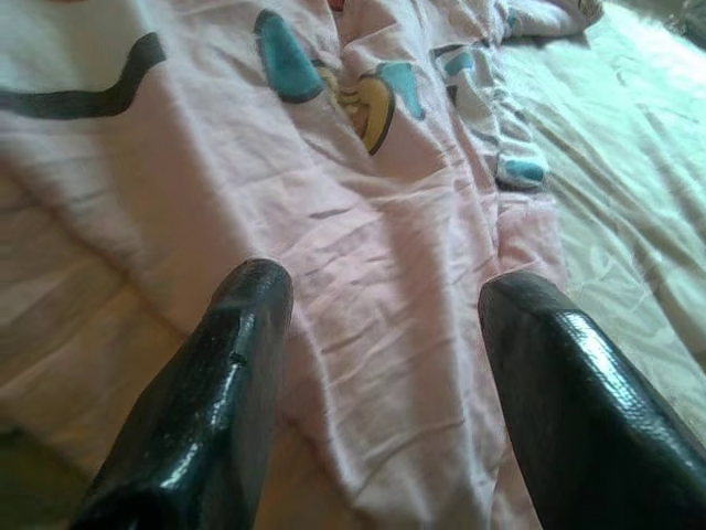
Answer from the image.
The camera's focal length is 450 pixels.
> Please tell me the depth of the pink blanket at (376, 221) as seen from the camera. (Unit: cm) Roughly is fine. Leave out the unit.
22
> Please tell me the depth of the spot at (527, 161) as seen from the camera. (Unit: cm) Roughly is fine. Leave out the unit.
33
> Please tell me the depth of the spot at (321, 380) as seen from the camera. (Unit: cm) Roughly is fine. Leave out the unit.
16
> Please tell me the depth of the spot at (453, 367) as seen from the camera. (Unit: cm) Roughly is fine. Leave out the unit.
19
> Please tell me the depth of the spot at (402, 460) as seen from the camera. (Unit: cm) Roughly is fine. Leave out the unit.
17
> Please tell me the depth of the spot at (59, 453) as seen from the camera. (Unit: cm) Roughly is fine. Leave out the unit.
15
